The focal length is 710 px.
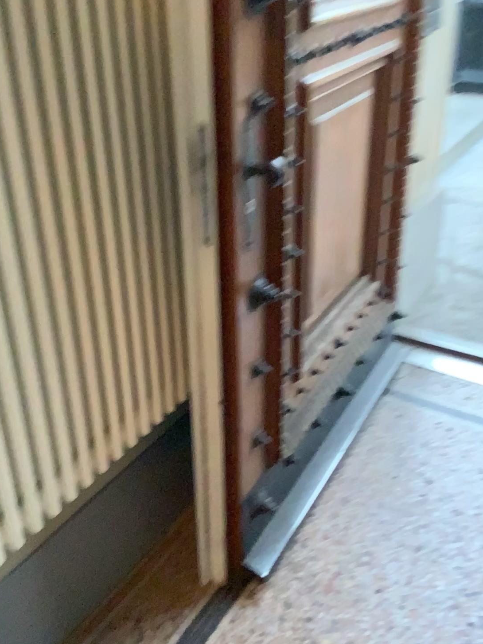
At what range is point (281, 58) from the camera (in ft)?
4.12

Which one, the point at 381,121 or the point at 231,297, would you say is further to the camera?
the point at 381,121

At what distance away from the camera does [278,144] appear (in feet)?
4.71

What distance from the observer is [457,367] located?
2.65m

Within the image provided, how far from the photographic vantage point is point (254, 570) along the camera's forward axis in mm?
1791

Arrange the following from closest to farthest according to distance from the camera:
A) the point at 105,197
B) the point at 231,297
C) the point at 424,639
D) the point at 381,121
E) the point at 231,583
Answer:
the point at 105,197 < the point at 231,297 < the point at 424,639 < the point at 231,583 < the point at 381,121

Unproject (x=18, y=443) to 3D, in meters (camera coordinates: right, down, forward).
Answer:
(-0.39, 0.21, 1.28)

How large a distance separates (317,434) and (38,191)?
1.27m

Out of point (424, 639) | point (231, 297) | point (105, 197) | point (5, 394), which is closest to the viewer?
point (5, 394)

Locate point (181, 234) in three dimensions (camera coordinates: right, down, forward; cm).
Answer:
(-11, -17, 134)

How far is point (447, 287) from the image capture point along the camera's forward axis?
3.30 metres

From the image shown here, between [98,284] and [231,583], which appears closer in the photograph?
[98,284]

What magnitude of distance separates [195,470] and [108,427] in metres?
0.22

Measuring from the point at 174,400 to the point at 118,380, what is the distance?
11.4 inches

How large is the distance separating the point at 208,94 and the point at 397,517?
1315mm

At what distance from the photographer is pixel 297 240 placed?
176 centimetres

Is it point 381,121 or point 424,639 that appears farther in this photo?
point 381,121

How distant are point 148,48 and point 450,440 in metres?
1.62

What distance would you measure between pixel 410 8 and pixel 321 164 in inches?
43.5

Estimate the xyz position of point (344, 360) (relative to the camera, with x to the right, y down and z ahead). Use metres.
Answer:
(0.34, 0.13, 2.31)

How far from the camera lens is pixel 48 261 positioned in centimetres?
121

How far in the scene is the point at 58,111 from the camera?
3.75 ft

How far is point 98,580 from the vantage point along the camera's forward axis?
1.76 meters
